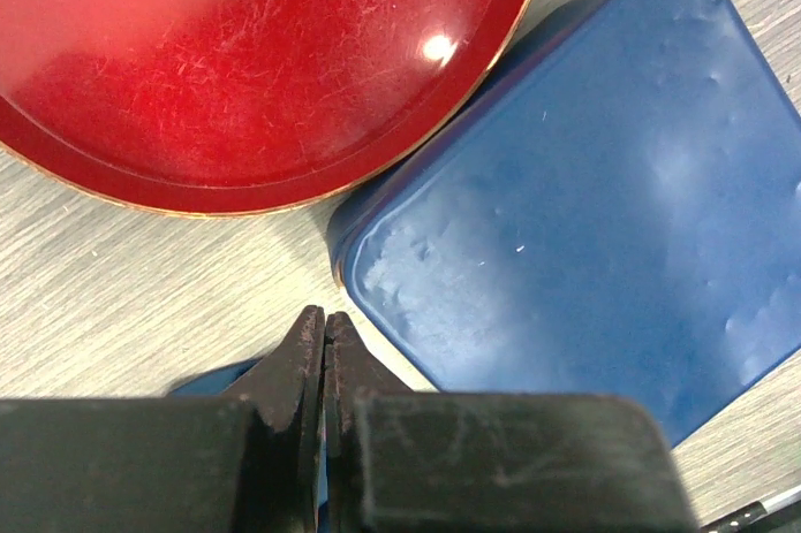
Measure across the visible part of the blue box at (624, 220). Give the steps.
Physical span ≈ 18.0 cm
Endpoints: (427, 376), (785, 95)
Apparent span = √((785 - 427)² + (376 - 95)²) = 455 px
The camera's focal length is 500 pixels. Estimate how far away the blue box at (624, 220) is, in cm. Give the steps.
Depth = focal length · physical span / apparent span = 500 · 18.0 / 455 = 19.8 cm
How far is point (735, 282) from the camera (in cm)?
21.5
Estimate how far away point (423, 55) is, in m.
0.240
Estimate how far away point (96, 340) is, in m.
0.278
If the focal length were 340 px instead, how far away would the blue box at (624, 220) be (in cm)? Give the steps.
Depth = focal length · physical span / apparent span = 340 · 18.0 / 455 = 13.5 cm
